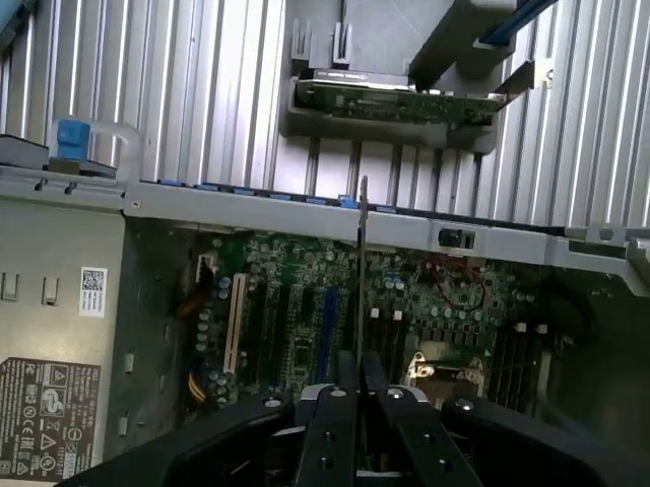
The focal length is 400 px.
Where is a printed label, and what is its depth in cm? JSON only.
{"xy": [93, 278], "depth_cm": 20.6}
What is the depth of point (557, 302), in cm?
36.6
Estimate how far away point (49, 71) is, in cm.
35.2
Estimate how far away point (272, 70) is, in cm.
37.0
